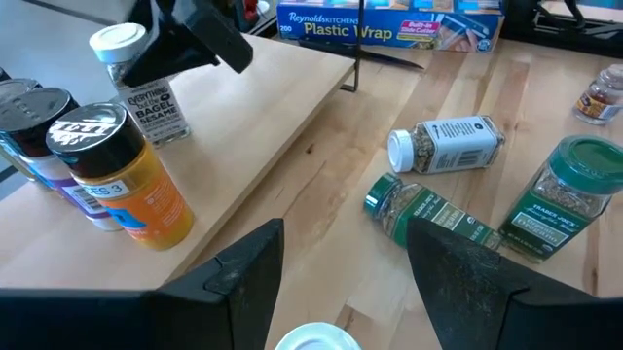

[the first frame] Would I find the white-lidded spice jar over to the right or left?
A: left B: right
B
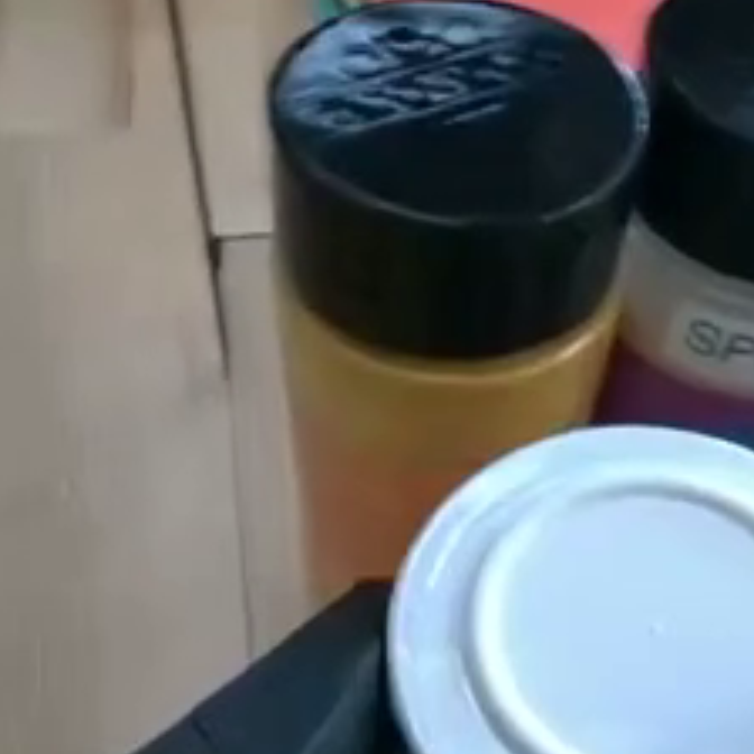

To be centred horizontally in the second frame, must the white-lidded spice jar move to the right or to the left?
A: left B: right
A
